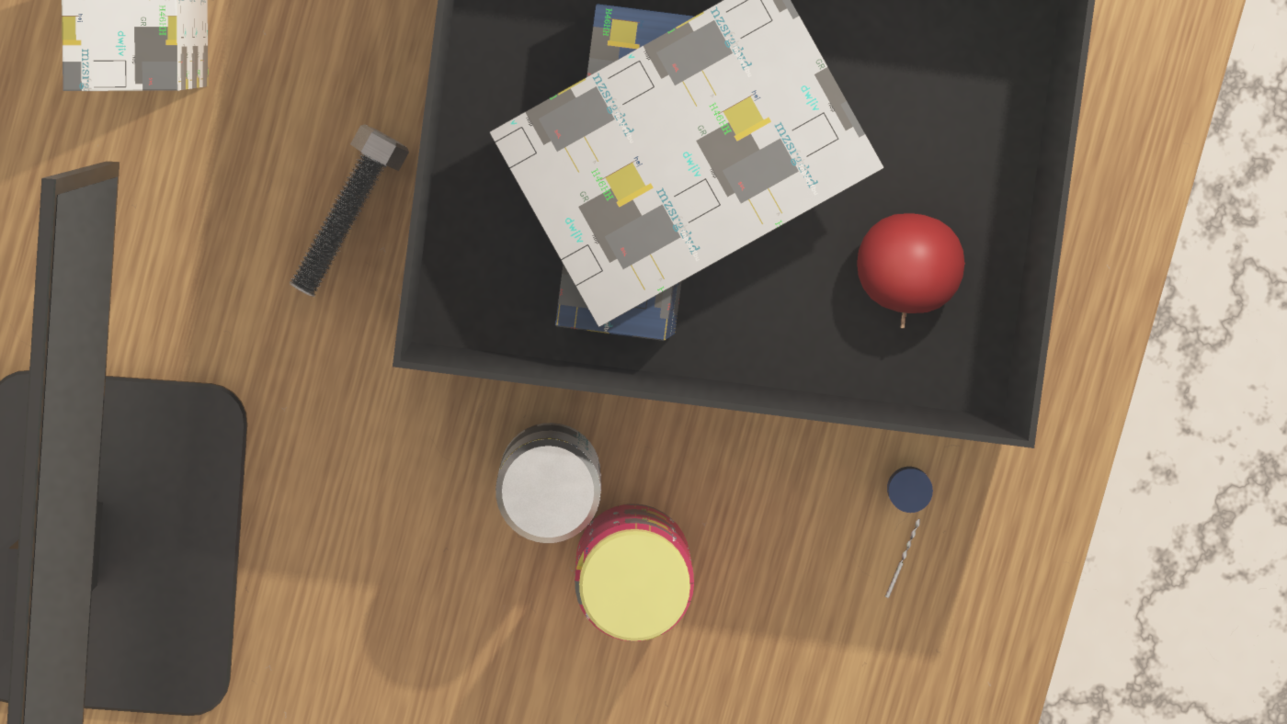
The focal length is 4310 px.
the cap near (909, 489) z distance from camera:
2.82 m
3D dist the jar near (633, 572) to the point at (921, 520):
0.24 m
measured depth of the bolt near (348, 204):
2.80 m
